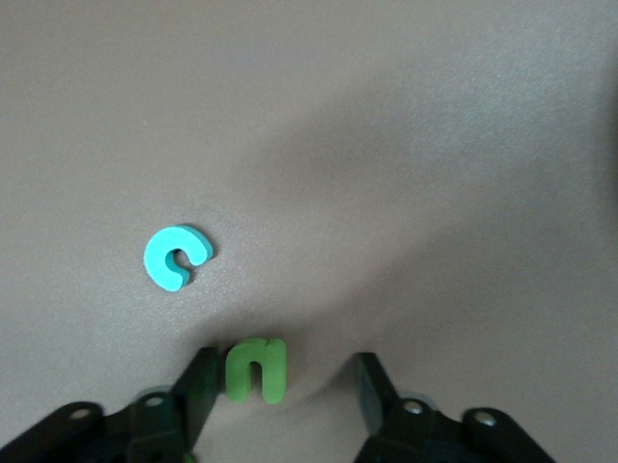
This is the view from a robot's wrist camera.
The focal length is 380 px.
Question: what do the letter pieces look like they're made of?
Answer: Foam or soft plastic

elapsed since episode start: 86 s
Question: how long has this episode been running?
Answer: It's been running for 86 s.

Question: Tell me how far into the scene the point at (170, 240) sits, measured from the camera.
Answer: 14.3 centimeters

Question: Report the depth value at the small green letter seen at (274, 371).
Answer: 14.3 centimeters

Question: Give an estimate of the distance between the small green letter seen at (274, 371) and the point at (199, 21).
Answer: 13.9 centimeters

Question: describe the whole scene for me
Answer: A blue letter c and a green letter n lie on a plain greyish surface with soft shadows across it. Two black gripper fingers reach in from the bottom, with the n close to the left one. The rest of the surface is empty.

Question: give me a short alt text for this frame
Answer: Two colorful letter pieces on a plain grey surface, with black gripper fingers at the bottom edge.

